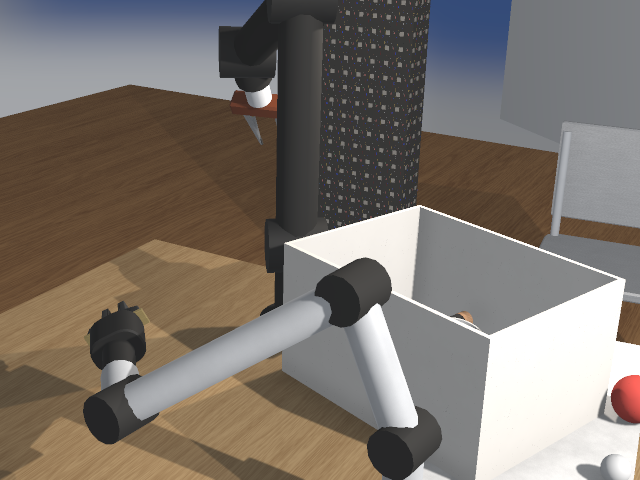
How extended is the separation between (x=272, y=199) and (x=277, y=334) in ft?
12.497

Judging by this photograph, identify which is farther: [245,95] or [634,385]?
[245,95]

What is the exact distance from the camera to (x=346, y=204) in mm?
3945

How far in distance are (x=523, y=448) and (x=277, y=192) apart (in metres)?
0.559

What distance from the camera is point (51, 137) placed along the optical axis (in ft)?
19.151

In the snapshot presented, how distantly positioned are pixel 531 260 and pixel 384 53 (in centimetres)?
233.9

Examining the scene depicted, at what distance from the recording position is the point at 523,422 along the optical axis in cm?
125.5

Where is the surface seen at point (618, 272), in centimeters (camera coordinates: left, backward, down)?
(-91.8, -287.3, 10.0)

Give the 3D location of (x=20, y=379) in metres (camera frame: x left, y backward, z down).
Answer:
(0.465, -1.450, 0.216)

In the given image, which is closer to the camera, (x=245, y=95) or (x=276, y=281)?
(x=276, y=281)

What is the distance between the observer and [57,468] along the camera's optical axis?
123.7 centimetres

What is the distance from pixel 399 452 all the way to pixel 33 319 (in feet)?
2.782

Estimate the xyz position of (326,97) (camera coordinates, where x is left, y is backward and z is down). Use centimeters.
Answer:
(-2.7, -383.4, -58.5)

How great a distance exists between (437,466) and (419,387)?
4.38 inches

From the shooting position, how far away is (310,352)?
143.0 centimetres

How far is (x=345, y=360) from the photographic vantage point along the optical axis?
53.86 inches

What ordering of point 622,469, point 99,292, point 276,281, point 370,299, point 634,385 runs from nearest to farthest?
1. point 370,299
2. point 622,469
3. point 634,385
4. point 276,281
5. point 99,292

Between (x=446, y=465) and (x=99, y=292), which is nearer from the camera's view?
(x=446, y=465)

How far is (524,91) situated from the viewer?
635.1cm

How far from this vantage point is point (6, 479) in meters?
1.212

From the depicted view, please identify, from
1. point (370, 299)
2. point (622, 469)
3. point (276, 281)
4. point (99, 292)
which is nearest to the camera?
point (370, 299)

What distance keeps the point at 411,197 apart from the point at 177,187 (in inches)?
62.30

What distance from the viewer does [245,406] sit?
139.6 centimetres
